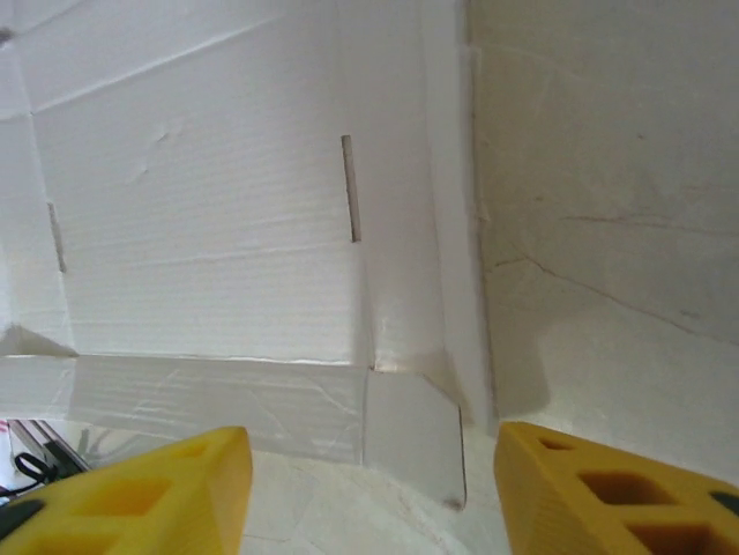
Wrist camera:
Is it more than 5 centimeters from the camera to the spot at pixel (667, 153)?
yep
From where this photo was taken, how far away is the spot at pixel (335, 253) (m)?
0.184 meters
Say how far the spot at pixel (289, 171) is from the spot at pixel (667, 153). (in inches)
5.3 inches
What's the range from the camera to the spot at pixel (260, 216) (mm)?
201 millimeters
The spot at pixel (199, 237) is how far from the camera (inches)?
8.6 inches
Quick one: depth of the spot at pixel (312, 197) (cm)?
18.6 centimeters
